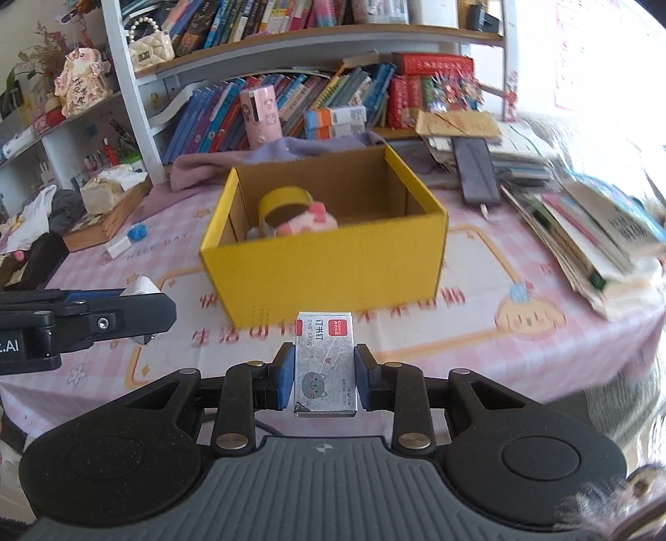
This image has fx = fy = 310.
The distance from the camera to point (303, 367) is 5 in.
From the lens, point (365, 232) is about 11 in away.
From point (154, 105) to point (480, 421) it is 38 in.
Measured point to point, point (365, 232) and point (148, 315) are 8 in apart.
